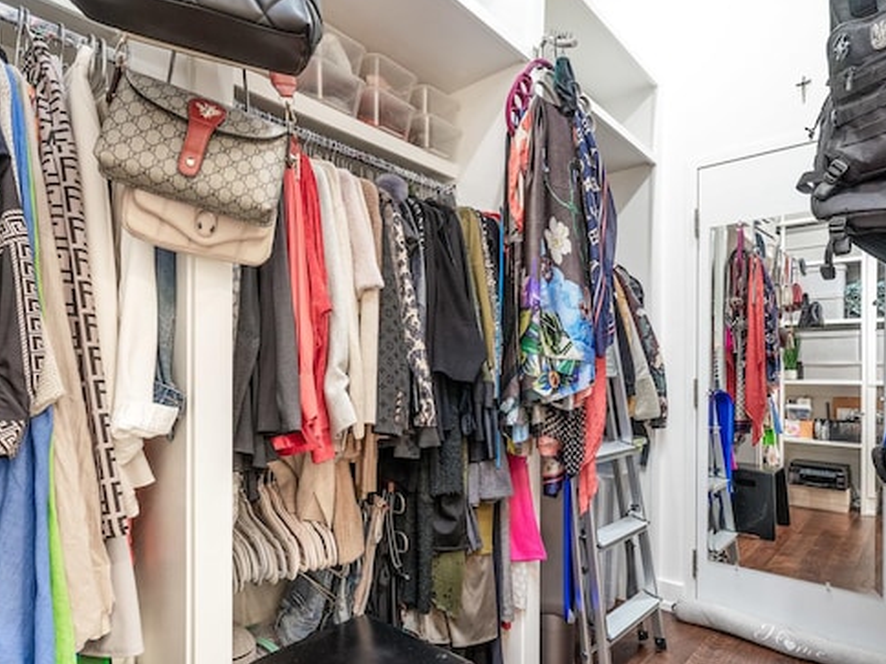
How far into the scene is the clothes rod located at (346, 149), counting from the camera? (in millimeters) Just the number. 1500
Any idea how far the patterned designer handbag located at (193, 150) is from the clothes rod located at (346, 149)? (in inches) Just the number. 23
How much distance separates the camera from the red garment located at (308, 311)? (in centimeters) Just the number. 121
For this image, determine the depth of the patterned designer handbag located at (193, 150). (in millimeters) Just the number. 980
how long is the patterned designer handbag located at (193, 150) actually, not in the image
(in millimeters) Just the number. 292
